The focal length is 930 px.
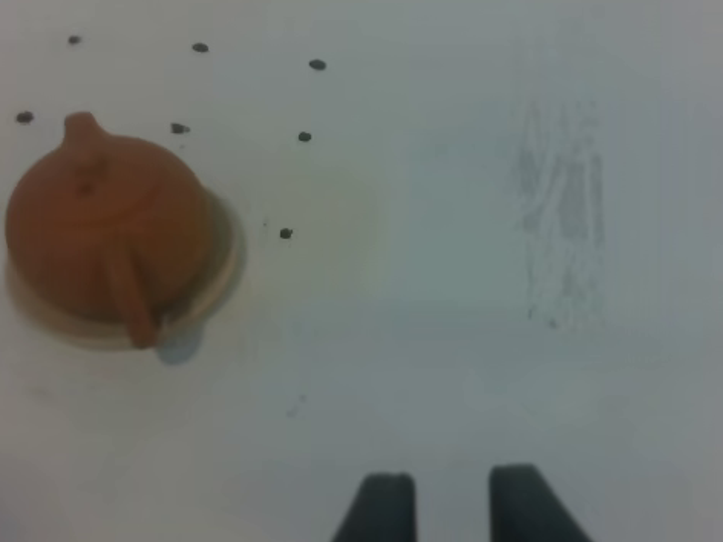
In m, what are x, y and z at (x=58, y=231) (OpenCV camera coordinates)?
(-0.128, -0.017, 0.407)

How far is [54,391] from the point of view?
42.0 cm

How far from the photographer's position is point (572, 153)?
496mm

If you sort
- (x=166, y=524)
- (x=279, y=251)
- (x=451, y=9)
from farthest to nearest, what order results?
(x=451, y=9), (x=279, y=251), (x=166, y=524)

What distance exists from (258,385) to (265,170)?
0.129 meters

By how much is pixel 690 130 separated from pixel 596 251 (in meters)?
0.104

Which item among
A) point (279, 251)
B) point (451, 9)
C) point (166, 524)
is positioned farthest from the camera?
point (451, 9)

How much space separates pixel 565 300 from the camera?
0.438 metres

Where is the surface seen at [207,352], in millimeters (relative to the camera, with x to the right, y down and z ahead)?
(-70, 37, 428)

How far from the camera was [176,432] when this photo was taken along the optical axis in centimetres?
40.5

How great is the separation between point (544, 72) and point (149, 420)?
0.294 meters

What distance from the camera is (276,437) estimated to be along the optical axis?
40.2cm

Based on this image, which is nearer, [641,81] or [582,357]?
[582,357]

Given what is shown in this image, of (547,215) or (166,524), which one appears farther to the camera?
(547,215)

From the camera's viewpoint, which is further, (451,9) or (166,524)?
(451,9)

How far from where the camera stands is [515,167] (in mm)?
491

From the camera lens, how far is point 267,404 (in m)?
0.410

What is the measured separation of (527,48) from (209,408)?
0.287 meters

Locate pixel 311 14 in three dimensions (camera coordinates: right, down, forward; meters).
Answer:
(-0.030, -0.156, 0.572)

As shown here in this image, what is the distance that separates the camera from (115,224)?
0.403 metres

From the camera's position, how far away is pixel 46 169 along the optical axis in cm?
42.5

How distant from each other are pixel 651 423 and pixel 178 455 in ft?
0.664

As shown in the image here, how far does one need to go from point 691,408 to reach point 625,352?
3.7 centimetres
